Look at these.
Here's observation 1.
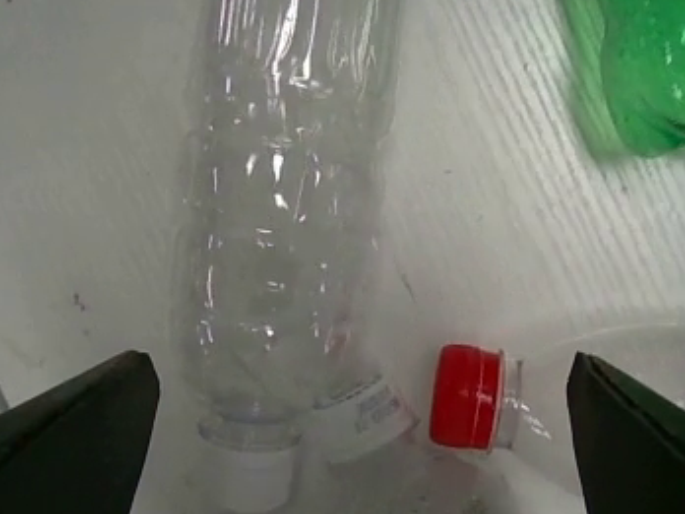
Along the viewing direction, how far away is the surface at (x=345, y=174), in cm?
27.0
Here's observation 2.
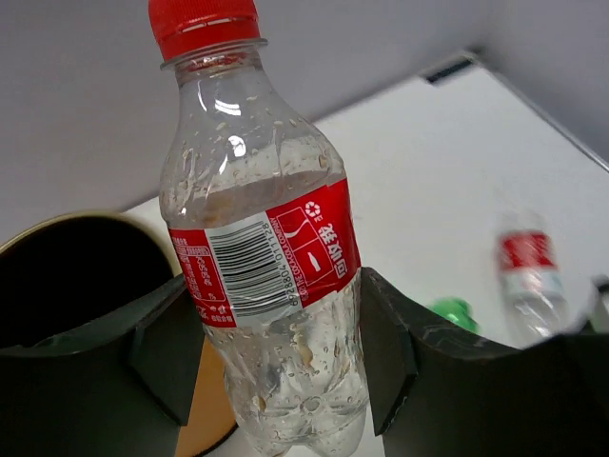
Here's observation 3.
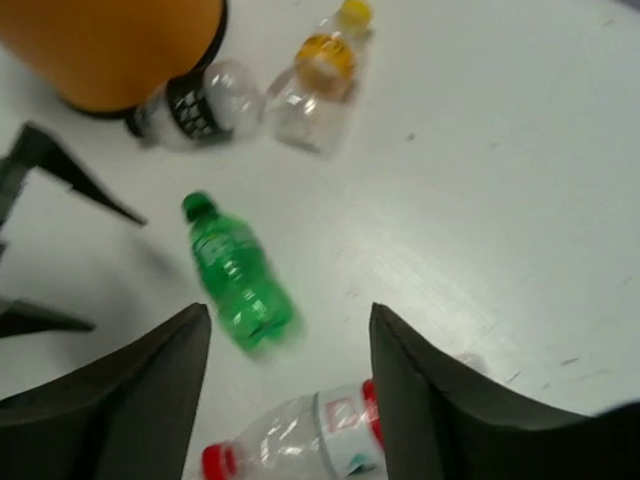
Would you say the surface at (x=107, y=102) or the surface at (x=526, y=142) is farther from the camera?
surface at (x=107, y=102)
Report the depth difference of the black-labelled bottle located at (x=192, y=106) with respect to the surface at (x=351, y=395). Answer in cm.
10.2
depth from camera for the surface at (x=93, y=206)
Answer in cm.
51.0
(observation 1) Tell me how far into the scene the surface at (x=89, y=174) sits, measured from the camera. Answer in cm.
28.3
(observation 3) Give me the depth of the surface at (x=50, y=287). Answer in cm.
49.2
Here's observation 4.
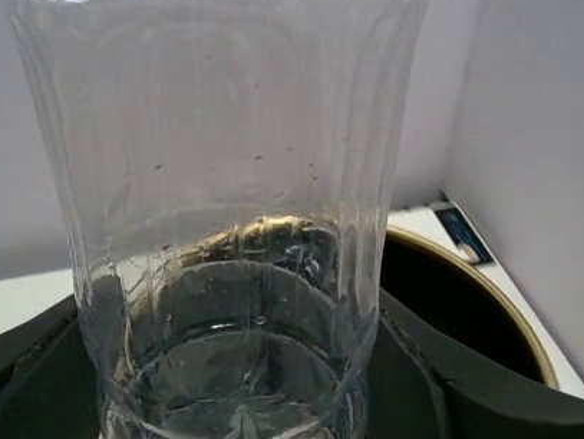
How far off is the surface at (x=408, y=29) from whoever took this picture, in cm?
61.7
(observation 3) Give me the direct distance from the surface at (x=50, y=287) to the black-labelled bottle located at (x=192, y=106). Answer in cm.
23.9
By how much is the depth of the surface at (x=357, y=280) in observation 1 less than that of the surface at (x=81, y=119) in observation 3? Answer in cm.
27.7
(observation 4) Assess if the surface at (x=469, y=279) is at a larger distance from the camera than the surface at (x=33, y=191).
no
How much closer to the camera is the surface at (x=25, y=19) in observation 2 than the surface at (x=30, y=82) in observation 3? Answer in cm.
19.8
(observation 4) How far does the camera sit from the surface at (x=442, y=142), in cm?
75.4
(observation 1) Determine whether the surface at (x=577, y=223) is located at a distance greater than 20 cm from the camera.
yes
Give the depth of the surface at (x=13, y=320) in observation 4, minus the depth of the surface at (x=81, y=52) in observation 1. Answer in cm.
33.9
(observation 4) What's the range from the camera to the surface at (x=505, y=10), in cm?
59.7
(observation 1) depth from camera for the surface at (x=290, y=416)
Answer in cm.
27.3
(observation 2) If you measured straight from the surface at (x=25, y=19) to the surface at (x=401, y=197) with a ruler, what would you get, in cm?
53.8
